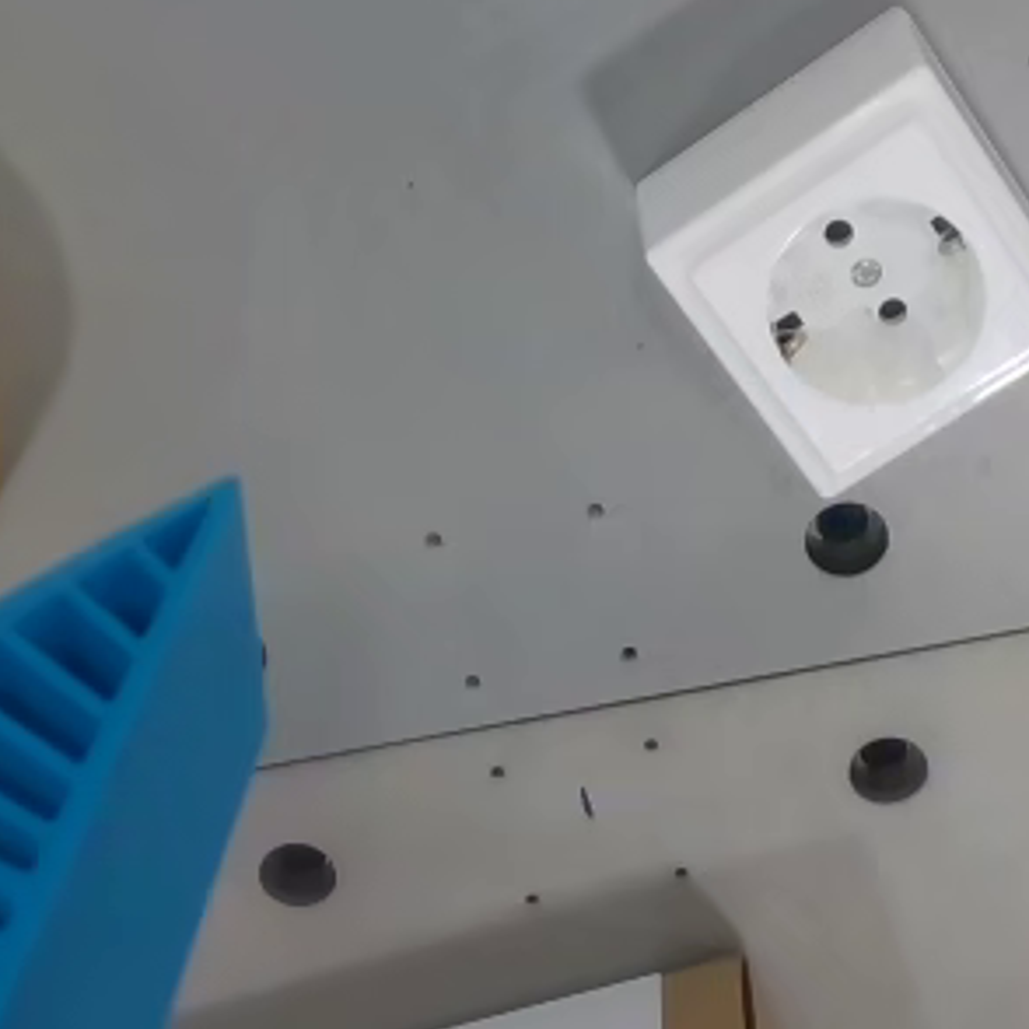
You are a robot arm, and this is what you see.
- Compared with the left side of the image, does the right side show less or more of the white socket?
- more
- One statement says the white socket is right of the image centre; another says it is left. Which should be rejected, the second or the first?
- the second
